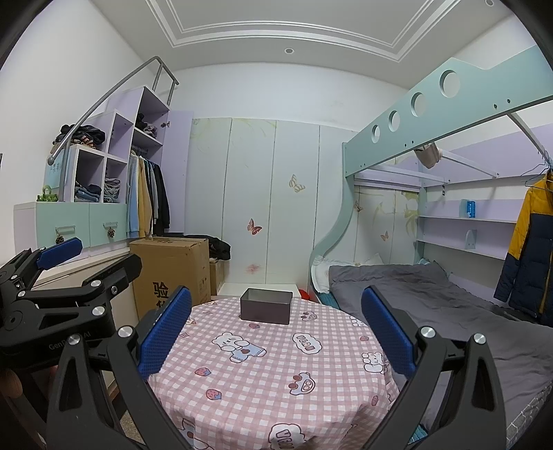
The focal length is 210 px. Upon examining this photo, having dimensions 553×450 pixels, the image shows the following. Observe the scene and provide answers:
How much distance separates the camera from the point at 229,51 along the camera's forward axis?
1499mm

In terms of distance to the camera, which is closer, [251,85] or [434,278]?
[434,278]

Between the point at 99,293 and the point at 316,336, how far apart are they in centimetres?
51.1

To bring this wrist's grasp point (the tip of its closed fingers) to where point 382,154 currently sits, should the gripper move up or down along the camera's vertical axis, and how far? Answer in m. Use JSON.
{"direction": "up", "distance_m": 0.457}

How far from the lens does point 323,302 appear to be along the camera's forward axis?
1365mm

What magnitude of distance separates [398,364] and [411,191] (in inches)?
87.37

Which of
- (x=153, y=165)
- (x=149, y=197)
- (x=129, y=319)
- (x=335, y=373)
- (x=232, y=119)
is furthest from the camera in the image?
(x=232, y=119)

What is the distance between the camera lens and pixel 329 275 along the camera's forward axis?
1.584 metres

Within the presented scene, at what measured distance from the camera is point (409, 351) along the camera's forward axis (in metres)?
0.060

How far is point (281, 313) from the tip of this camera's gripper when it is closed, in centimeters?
46.7

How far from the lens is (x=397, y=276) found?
1.425 metres

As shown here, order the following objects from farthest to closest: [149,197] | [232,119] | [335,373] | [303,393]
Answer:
[232,119]
[149,197]
[335,373]
[303,393]

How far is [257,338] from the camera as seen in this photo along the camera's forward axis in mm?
475

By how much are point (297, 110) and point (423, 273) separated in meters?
1.802

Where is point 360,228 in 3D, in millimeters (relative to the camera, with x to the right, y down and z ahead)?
(761, 23, 1813)

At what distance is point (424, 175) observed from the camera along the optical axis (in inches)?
54.98

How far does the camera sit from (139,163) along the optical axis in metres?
1.226

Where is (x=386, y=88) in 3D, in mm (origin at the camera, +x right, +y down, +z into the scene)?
(1242, -1547, 1797)

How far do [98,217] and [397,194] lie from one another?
2353 mm

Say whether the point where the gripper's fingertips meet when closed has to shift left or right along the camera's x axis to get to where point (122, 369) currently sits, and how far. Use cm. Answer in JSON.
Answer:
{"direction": "left", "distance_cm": 5.1}

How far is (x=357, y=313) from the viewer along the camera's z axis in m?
1.020

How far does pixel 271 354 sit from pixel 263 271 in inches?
55.36

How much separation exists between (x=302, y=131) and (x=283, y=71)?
0.721 meters

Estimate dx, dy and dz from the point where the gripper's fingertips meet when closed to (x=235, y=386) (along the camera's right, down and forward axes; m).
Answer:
(-0.072, 0.250, 0.169)

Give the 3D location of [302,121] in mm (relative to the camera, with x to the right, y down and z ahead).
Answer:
(248, -947, 1767)

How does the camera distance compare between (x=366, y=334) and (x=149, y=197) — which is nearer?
(x=366, y=334)

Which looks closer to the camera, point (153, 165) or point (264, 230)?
point (153, 165)
